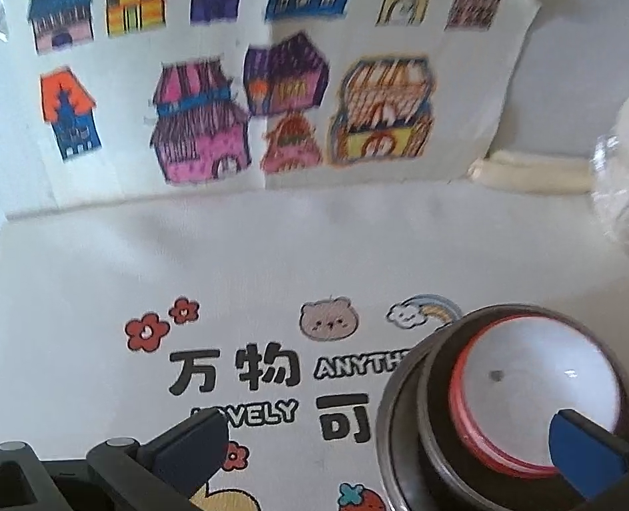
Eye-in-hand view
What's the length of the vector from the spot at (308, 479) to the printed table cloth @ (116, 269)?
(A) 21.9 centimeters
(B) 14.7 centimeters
(A) 21.9 centimeters
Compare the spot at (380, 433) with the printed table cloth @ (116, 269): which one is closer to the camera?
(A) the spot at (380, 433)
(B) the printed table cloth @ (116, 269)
(A) the spot at (380, 433)
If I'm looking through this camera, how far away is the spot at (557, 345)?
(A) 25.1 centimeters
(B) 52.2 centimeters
(A) 25.1 centimeters
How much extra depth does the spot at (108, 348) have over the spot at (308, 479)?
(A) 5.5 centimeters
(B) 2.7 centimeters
(A) 5.5 centimeters
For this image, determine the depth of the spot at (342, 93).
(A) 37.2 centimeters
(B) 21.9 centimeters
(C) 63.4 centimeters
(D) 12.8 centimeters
(A) 37.2 centimeters
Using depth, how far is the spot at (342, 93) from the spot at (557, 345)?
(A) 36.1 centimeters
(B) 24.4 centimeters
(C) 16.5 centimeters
(B) 24.4 centimeters
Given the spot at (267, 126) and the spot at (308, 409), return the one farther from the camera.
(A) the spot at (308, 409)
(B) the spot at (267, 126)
(B) the spot at (267, 126)
